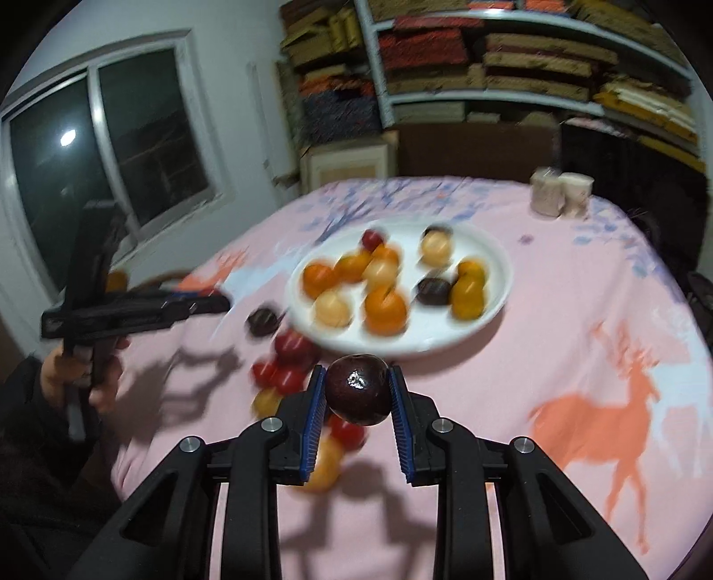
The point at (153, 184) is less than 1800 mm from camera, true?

Yep

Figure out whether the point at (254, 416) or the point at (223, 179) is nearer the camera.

The point at (254, 416)

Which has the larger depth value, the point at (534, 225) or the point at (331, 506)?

The point at (534, 225)

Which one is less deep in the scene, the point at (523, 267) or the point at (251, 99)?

The point at (523, 267)

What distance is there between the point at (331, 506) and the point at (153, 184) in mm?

Approximately 1531 mm

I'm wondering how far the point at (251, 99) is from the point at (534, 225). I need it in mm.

Approximately 1621 mm

